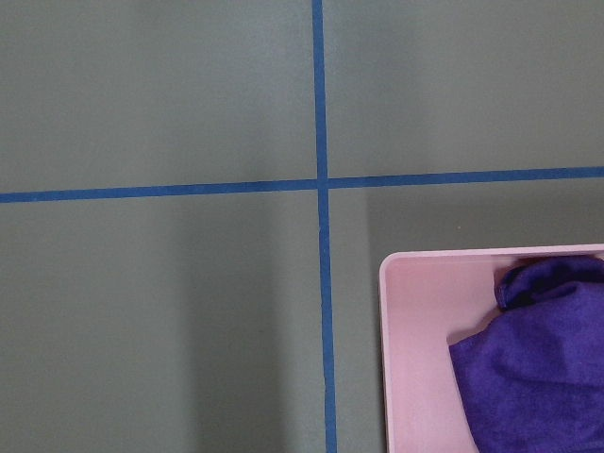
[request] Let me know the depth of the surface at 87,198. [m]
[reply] 0.436 m.
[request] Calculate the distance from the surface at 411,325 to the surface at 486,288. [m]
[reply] 0.077 m.
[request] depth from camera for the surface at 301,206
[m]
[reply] 0.421 m.
